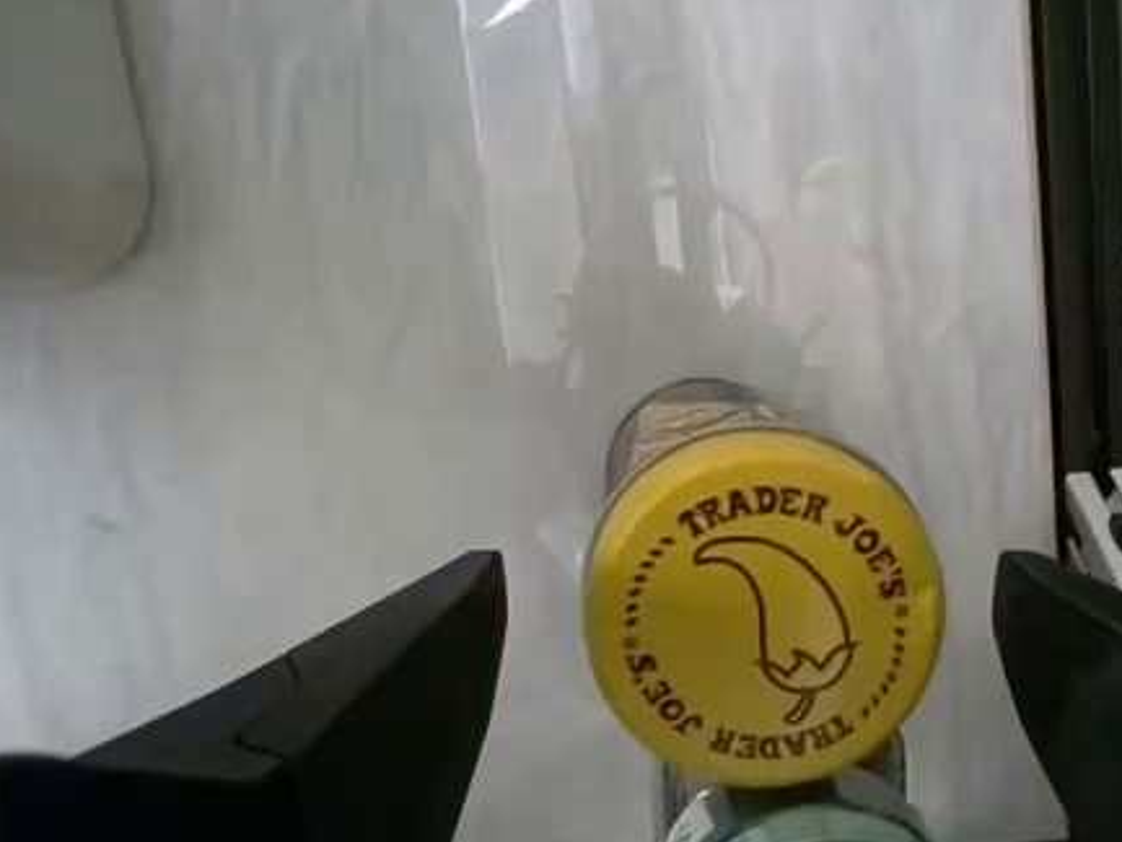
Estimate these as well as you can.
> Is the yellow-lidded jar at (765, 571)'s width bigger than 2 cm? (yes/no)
Yes
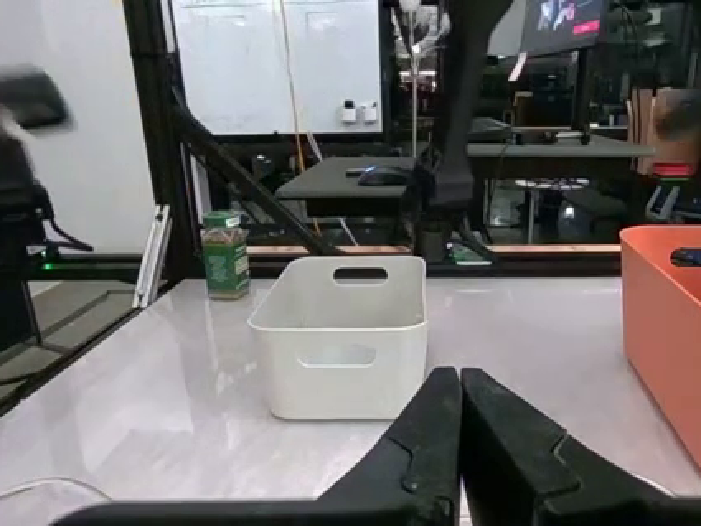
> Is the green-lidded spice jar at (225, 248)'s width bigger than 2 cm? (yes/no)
Yes
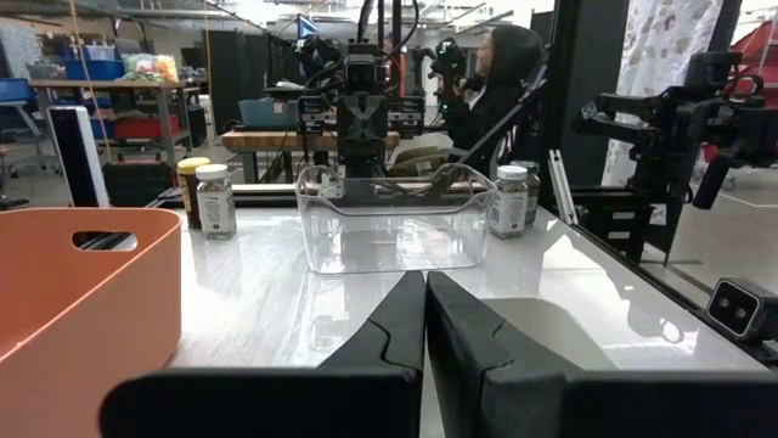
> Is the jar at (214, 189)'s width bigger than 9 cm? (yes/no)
No
